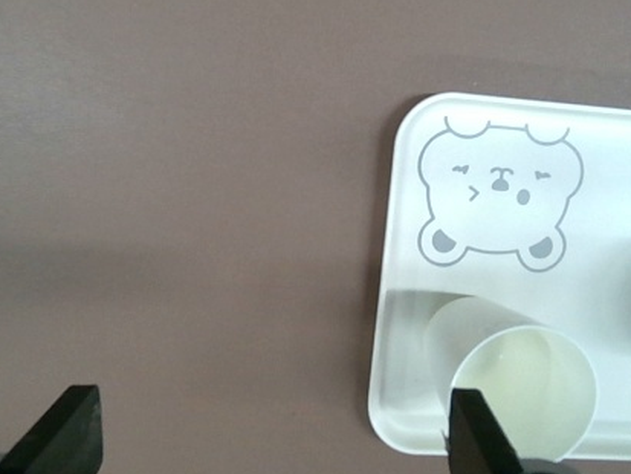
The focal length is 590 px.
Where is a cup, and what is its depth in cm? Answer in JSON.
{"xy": [532, 373], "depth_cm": 35.3}
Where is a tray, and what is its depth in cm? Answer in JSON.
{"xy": [628, 196], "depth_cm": 36.6}
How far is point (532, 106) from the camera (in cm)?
34.9
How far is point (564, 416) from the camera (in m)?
0.31
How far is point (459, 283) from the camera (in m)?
0.36
